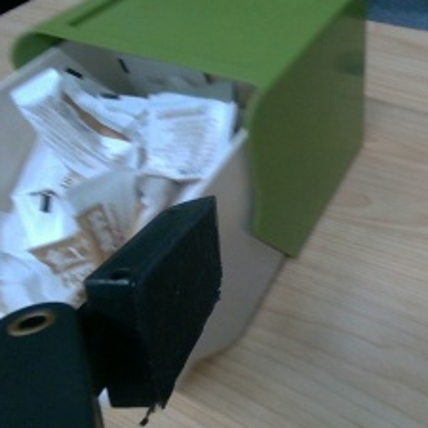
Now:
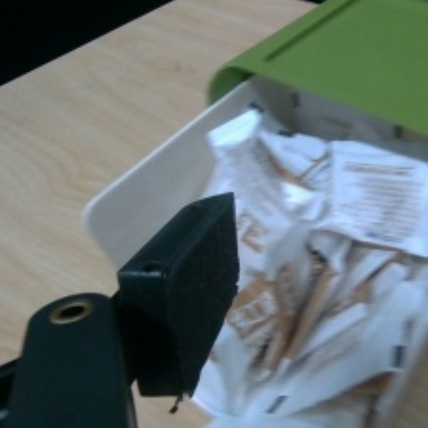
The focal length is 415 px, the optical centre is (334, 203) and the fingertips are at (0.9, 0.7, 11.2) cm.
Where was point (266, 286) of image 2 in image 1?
[82, 227]
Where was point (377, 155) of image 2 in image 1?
[183, 101]
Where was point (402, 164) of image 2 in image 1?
[199, 104]
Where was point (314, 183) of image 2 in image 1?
[133, 135]
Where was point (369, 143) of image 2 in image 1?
[176, 92]
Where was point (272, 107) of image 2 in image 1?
[94, 73]
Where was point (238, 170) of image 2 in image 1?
[47, 127]
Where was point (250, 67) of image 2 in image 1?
[54, 32]
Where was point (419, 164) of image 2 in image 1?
[212, 102]
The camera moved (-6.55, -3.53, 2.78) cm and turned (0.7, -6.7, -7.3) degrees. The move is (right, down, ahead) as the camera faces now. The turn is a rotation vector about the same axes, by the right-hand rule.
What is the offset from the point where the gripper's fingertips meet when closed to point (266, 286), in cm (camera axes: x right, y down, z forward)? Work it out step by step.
Same point in image 1: (82, 227)
Lens distortion: small
Without the rotation = (82, 227) rotated by (-0.7, 6.7, 7.3) degrees = (143, 203)
Disparity in x = 143 - 266 = -123 px
Pixels from centre = 143 - 334 = -191 px
Depth = (focal length · move right - pixels from centre · move ahead) / disparity = (415 · (-6.55) - (-191) · 2.78) / (-123) = (-2718.25 - (-530.98)) / (-123) = -2187.27 / (-123) = 17.8 cm
Right of the camera = (x - centre x) · depth / focal length = (266 - 334) · 17.8 / 415 = -2.9 cm
Down from the camera = (y - centre y) · depth / focal length = (286 - 203) · 17.8 / 415 = 3.6 cm
Offset = (right, down, depth) - fingertips = (-2.9, 3.6, 17.8) - (0.9, 0.7, 11.2) = (-3.8, 2.9, 6.6) cm
Would the fingertips close on that exact spot? no
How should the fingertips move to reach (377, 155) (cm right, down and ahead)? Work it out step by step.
Same point in image 1: (183, 101)
Lens distortion: small
Without the rotation = (183, 101) rotated by (-0.7, 6.7, 7.3) degrees = (249, 95)
Disparity in x = 249 - 377 = -128 px
Pixels from centre = 249 - 334 = -85 px
Depth = (focal length · move right - pixels from centre · move ahead) / disparity = (415 · (-6.55) - (-85) · 2.78) / (-128) = (-2718.25 - (-236.3)) / (-128) = -2481.95 / (-128) = 19.4 cm
Right of the camera = (x - centre x) · depth / focal length = (377 - 334) · 19.4 / 415 = 2.0 cm
Down from the camera = (y - centre y) · depth / focal length = (155 - 203) · 19.4 / 415 = -2.2 cm
Offset = (right, down, depth) - fingertips = (2.0, -2.2, 19.4) - (0.9, 0.7, 11.2) = (1.1, -2.9, 8.2) cm
Would the fingertips close on that exact spot? no
